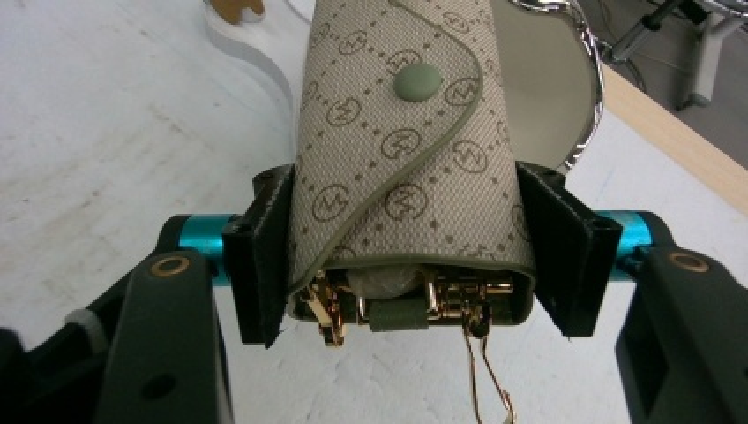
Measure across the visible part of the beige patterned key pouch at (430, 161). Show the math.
True size ≈ 5.5 cm
Edge pixels: (297, 161), (512, 161)
Size in pixels = 512 − 297 = 215 px
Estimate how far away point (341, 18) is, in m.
0.121
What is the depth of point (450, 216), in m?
0.086
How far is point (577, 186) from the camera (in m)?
0.270
